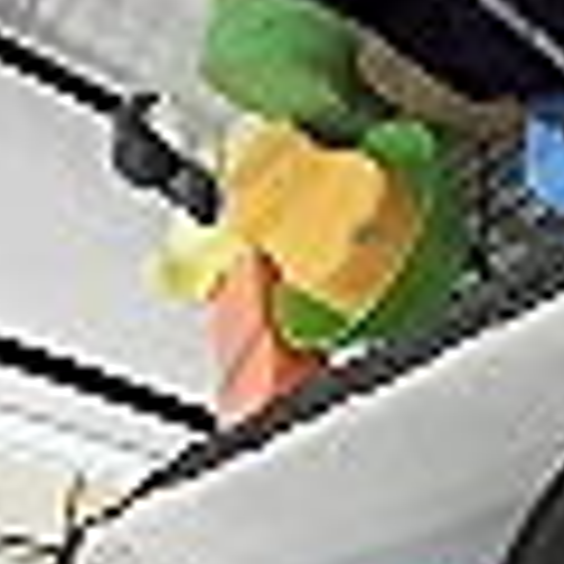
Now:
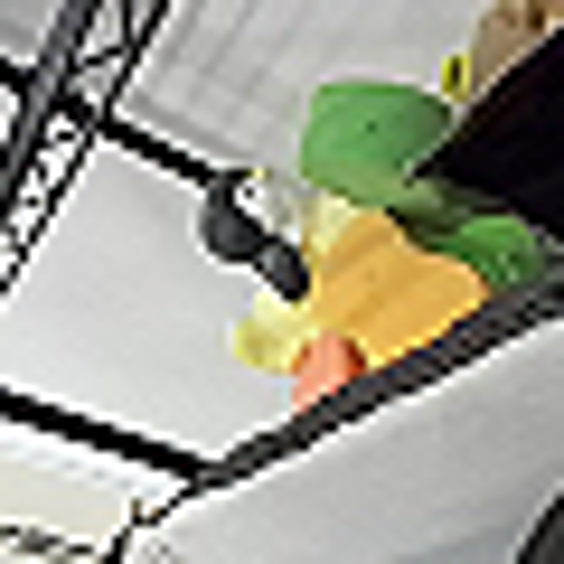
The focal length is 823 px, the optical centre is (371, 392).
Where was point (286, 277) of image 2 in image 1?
[200, 201]
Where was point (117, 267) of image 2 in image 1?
[35, 217]
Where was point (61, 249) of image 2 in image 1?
out of view
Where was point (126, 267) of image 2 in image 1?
[45, 217]
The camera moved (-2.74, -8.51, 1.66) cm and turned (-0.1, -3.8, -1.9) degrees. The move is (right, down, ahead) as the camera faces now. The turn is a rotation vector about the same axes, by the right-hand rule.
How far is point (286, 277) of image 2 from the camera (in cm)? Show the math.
Same point in image 1: (200, 201)
Lens distortion: small
Corrected for the turn = (200, 201) rotated by (0.1, 3.8, 1.9) degrees = (263, 197)
Shift in y = 197 − 277 = -80 px
Pixels from centre = 197 − 392 = -195 px
Depth = (focal length × move down − pixels from centre × move ahead) ÷ shift = (823 × (-8.51) − (-195) × 1.66) ÷ (-80) = (-7003.73 − (-323.7)) ÷ (-80) = -6680.03 ÷ (-80) = 83.5 cm
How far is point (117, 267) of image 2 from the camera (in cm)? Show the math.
Same point in image 1: (35, 217)
Lens distortion: small
Corrected for the turn = (35, 217) rotated by (0.1, 3.8, 1.9) degrees = (103, 210)
Shift in y = 210 − 267 = -57 px
Pixels from centre = 210 − 392 = -182 px
Depth = (focal length × move down − pixels from centre × move ahead) ÷ shift = (823 × (-8.51) − (-182) × 1.66) ÷ (-57) = (-7003.73 − (-302.12)) ÷ (-57) = -6701.61 ÷ (-57) = 117.6 cm
